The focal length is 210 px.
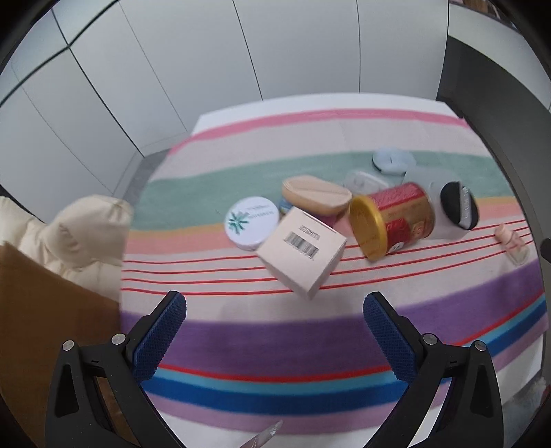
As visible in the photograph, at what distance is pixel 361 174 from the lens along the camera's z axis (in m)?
0.211

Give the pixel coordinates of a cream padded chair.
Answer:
(76,234)

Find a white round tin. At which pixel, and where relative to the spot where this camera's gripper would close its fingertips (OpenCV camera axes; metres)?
[252, 222], offset (-0.021, -0.045, 0.076)

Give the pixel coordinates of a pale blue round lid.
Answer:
[393, 162]

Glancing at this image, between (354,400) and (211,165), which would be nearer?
(354,400)

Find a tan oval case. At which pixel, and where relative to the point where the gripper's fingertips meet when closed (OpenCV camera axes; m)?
(317, 198), offset (0.038, -0.064, 0.048)

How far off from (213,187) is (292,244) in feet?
0.505

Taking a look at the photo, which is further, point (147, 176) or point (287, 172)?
point (147, 176)

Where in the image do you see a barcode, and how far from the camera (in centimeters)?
(304, 249), 15.2 centimeters

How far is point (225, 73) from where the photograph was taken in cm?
73.5

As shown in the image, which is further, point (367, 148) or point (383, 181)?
point (367, 148)

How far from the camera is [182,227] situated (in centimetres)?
24.0

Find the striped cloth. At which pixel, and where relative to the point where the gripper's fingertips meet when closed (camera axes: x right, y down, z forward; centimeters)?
[310, 331], offset (3.1, 4.9, 3.4)

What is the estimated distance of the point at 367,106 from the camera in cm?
29.3

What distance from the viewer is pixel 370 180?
0.679ft

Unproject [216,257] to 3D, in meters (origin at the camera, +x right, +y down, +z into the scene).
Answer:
(-0.060, 0.026, 0.213)

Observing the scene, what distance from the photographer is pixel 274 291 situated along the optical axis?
7.35 inches

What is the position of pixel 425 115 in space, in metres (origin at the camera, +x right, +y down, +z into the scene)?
(0.275, -0.213, 0.266)

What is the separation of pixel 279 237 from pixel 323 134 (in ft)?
0.634

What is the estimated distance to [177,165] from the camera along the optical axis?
0.972ft

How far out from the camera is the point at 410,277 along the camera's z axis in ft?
0.544

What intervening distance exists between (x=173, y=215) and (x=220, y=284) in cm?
11.9

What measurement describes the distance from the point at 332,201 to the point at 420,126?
0.250 metres
